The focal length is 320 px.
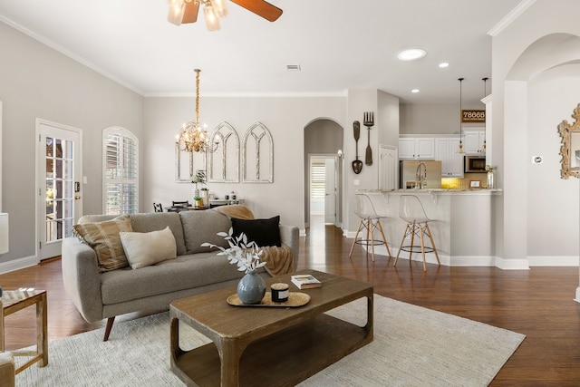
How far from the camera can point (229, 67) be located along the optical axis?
5.57 m

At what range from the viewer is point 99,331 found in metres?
2.34

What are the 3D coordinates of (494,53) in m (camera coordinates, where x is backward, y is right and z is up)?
(-4.33, 2.79, 1.91)

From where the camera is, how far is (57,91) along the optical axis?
4.82m

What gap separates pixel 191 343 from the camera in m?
2.14

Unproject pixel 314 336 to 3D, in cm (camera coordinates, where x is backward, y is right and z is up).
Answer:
(-205, 16, -93)

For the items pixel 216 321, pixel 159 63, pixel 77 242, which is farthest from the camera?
pixel 159 63

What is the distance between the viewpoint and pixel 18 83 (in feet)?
13.7

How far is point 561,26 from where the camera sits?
3170mm

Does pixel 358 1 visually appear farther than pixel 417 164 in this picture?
No

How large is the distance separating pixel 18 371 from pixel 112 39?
440 cm

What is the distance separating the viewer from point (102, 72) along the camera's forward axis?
578cm

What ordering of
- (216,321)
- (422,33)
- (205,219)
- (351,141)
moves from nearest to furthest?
1. (216,321)
2. (205,219)
3. (422,33)
4. (351,141)

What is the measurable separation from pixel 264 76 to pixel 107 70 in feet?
9.32

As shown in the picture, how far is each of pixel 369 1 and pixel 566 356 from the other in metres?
3.67

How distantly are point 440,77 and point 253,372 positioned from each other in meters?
6.25

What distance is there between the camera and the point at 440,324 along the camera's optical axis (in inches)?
96.0

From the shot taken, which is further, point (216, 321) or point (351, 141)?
point (351, 141)

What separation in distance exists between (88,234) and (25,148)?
2859 mm

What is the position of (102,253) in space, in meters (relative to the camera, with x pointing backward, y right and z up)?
(-2.44, -1.44, -0.46)

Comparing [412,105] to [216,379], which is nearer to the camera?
[216,379]

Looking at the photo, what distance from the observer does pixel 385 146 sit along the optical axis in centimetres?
706

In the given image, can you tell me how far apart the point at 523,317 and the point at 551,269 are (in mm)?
2055
